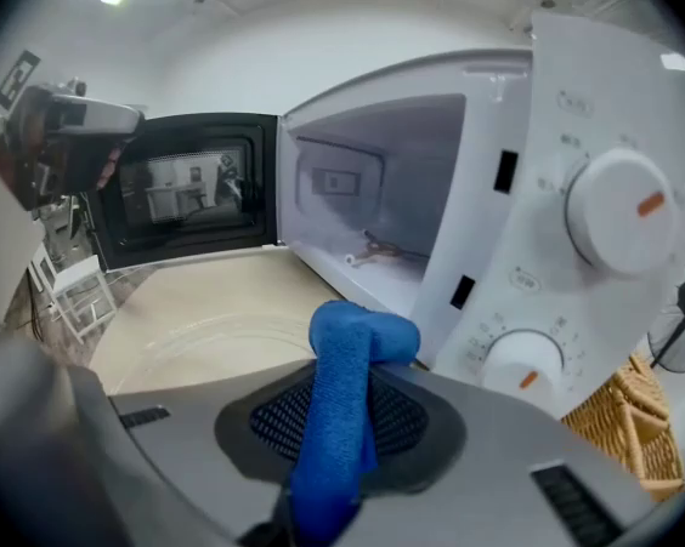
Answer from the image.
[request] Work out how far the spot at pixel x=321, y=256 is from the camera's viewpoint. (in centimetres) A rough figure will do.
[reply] 26 cm
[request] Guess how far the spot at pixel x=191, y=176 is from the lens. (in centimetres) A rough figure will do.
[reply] 23 cm
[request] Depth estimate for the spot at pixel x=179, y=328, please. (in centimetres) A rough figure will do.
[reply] 17 cm
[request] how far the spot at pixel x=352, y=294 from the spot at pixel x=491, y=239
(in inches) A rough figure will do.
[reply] 6 in
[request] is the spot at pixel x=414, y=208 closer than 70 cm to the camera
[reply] yep
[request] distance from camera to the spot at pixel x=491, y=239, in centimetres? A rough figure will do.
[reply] 9 cm
